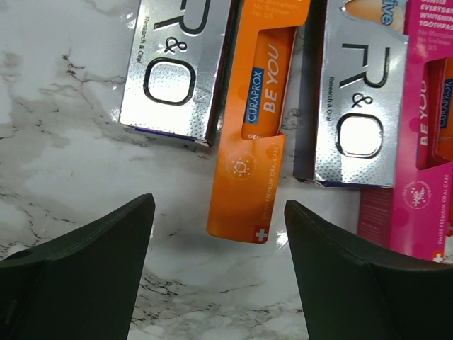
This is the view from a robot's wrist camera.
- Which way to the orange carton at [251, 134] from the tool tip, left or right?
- right
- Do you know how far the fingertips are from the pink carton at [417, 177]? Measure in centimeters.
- ~11.5 cm
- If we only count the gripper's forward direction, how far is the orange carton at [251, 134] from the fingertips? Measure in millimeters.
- ~36 mm
